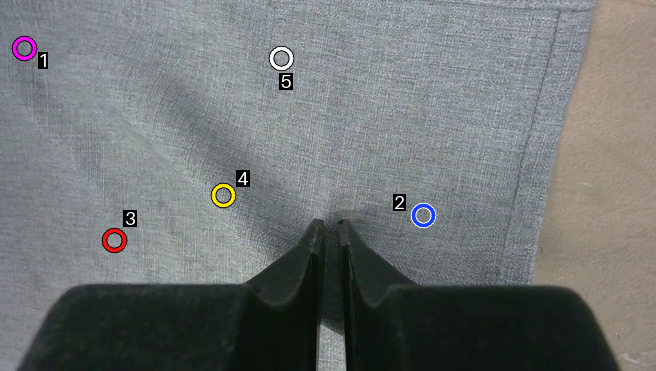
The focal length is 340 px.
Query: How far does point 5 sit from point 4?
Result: About 69mm.
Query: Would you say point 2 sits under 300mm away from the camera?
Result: Yes.
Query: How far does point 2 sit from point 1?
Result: About 220mm.
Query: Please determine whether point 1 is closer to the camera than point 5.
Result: No.
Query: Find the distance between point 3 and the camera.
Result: About 180mm.
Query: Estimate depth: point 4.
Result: About 161mm.
